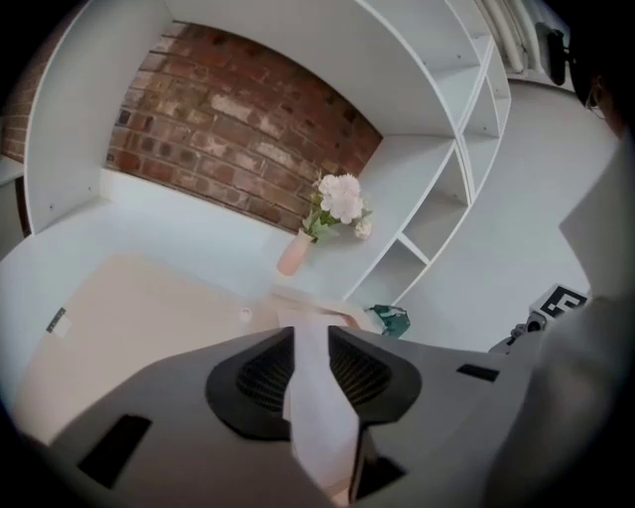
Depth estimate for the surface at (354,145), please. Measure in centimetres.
43.3 centimetres

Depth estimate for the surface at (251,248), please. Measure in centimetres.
41.9 centimetres

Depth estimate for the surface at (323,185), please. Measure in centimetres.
28.0 centimetres

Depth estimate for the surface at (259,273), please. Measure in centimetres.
35.3 centimetres

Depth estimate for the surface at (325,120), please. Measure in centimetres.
36.2 centimetres

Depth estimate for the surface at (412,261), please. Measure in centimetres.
47.1 centimetres

